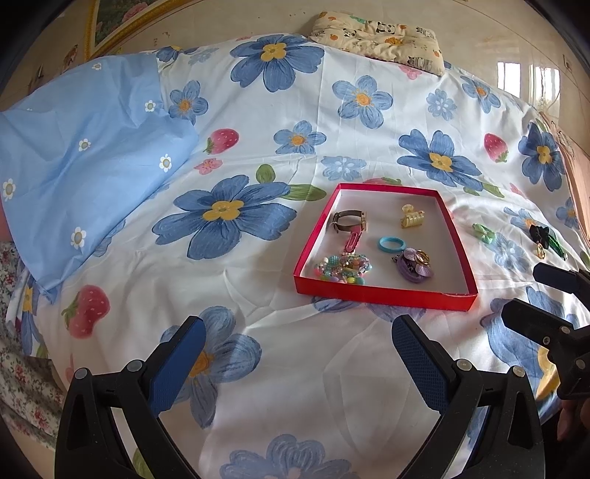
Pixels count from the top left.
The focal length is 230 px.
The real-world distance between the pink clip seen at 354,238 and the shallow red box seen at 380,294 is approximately 4.6in.
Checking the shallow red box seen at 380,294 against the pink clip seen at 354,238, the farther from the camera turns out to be the pink clip.
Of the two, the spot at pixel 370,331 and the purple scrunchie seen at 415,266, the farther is the purple scrunchie seen at 415,266.
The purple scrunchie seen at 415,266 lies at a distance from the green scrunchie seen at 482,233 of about 7.2in.
